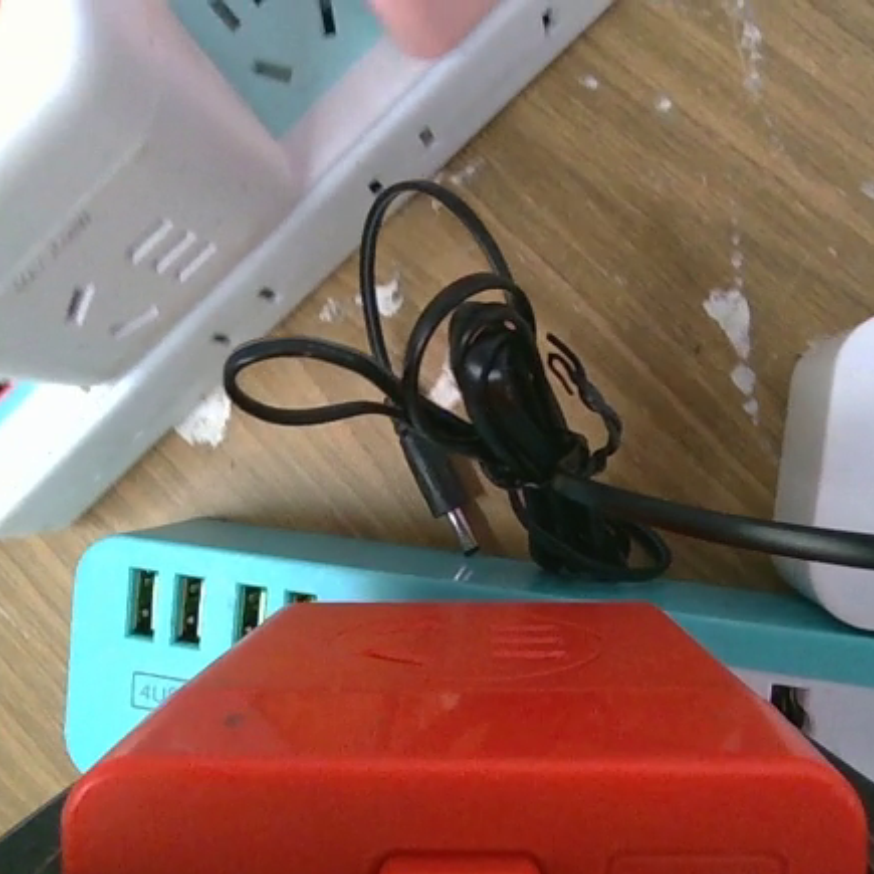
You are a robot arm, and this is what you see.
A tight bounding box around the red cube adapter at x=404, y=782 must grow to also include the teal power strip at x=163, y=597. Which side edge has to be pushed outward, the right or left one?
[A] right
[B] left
B

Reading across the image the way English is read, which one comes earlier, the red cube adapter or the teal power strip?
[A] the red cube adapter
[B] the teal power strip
B

